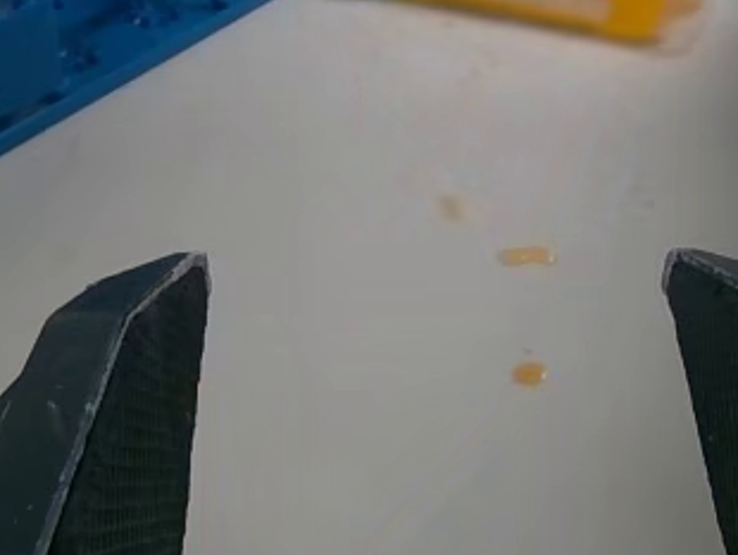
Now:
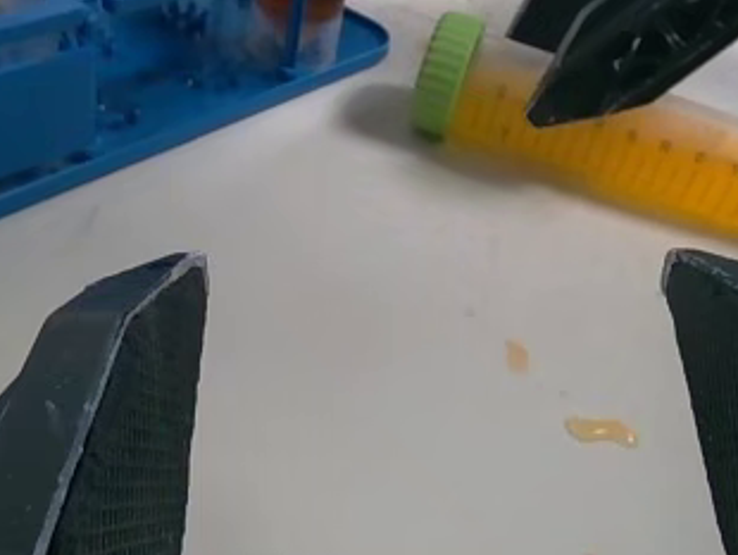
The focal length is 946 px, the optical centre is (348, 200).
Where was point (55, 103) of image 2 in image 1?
[24, 52]
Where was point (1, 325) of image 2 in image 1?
[13, 243]
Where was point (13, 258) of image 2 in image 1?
[11, 190]
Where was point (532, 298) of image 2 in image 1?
[458, 162]
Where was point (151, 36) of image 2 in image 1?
out of view
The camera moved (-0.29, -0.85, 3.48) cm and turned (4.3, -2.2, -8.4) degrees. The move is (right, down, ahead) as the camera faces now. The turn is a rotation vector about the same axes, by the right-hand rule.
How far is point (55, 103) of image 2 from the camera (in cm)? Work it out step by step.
Match in image 1: (24, 52)
Lens distortion: small
Corrected for the turn = (24, 52) rotated by (-4.3, 2.2, 8.4) degrees = (86, 83)
Parallax in x = 86 - 55 = 31 px
Pixels from centre = 86 - 348 = -262 px
Depth = (focal length * move right - pixels from centre * move ahead) / parallax = (946 * (-0.29) - (-262) * 3.48) / 31 = (-274.34 - (-911.76)) / 31 = 637.42 / 31 = 20.6 cm
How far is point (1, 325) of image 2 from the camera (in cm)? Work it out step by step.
Match in image 1: (13, 243)
Lens distortion: small
Corrected for the turn = (13, 243) rotated by (-4.3, 2.2, 8.4) degrees = (44, 267)
Parallax in y = 267 - 325 = -58 px
Pixels from centre = 267 - 200 = 67 px
Depth = (focal length * move down - pixels from centre * move ahead) / parallax = (946 * (-0.85) - 67 * 3.48) / (-58) = (-804.1 - 233.16) / (-58) = -1037.26 / (-58) = 17.9 cm
